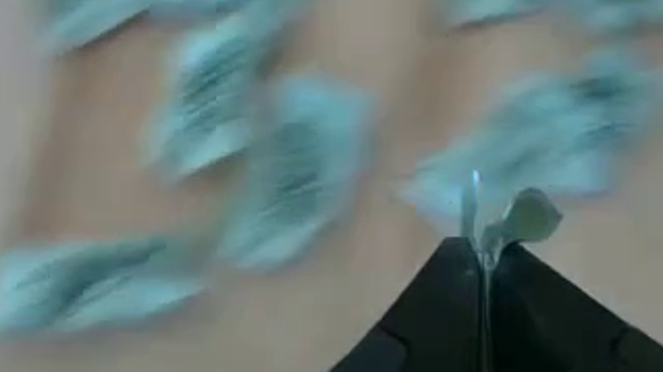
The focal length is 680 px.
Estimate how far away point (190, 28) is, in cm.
21.5
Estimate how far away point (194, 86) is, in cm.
20.3
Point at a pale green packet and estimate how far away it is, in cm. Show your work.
Location: (306, 163)
Endpoints: (267, 271), (334, 83)
Size in the image = √((334 - 267)² + (271 - 83)²) = 200 px
Physical size ≈ 6.1 cm
Distance from the camera = focal length × physical size / size in the image = 680 × 6.1 / 200 = 20.7 cm
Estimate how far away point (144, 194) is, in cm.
19.6
